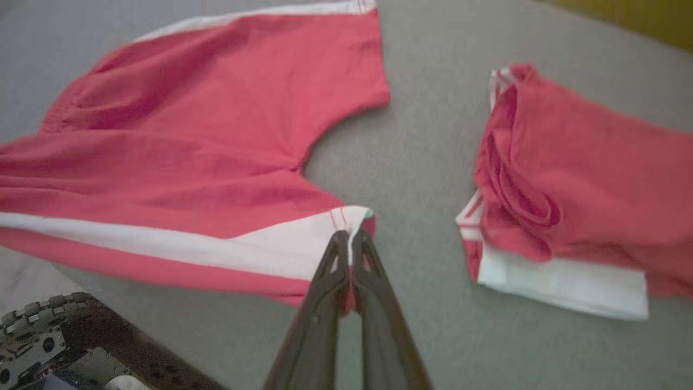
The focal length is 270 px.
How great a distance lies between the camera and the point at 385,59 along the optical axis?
0.842ft

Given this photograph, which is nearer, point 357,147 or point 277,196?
point 277,196

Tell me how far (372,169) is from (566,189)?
0.137 m

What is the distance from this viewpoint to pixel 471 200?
0.212 metres

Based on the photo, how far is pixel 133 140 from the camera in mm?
217

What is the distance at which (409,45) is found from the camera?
261 millimetres

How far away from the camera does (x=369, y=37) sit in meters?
0.255

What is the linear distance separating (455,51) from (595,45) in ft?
0.496

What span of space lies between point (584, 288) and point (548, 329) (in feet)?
0.127

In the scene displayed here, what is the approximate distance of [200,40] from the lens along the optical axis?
0.250m

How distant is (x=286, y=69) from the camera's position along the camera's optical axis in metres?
0.258

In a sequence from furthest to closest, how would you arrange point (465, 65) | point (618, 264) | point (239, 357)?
point (465, 65)
point (239, 357)
point (618, 264)

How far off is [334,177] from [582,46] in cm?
28.7

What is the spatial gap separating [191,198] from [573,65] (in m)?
0.367

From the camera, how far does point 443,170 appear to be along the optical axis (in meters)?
0.222

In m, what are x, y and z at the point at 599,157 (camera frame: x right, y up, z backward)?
(0.173, 0.041, -0.177)

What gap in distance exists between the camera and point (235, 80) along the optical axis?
0.252 meters

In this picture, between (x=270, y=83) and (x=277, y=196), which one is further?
(x=270, y=83)

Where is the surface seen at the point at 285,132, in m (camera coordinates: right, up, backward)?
(-0.055, 0.074, -0.236)

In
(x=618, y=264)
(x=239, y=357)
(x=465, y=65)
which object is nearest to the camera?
(x=618, y=264)

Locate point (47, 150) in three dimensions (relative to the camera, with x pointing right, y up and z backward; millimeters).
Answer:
(-243, 54, -204)

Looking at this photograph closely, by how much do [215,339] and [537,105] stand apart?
311mm

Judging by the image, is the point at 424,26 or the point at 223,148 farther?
the point at 424,26
